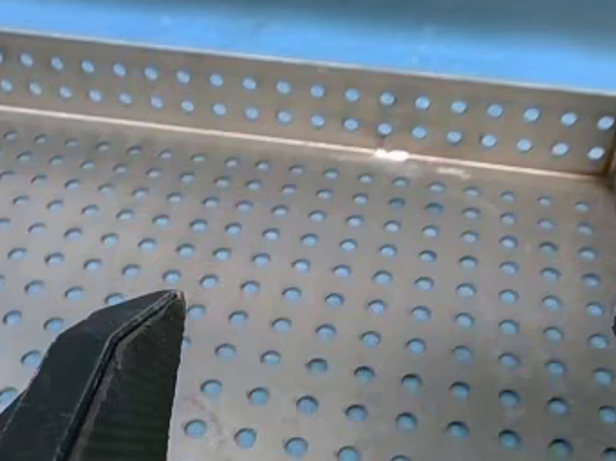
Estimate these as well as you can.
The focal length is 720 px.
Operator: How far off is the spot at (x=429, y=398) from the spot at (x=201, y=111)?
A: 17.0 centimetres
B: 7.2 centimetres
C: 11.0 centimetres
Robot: A
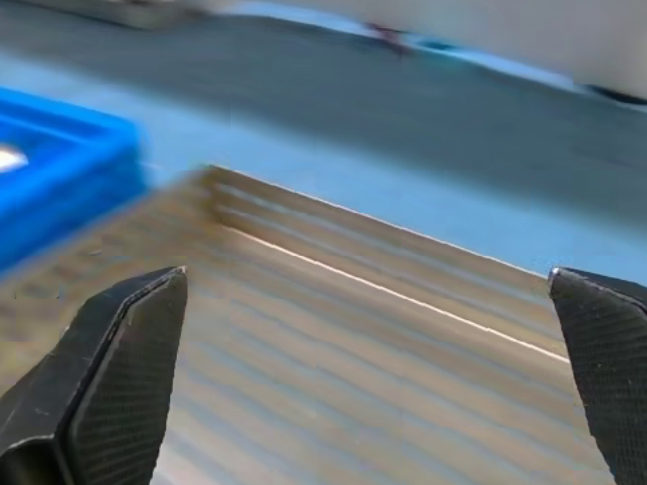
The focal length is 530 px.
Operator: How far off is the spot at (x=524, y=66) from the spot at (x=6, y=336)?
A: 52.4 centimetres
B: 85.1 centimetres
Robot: A
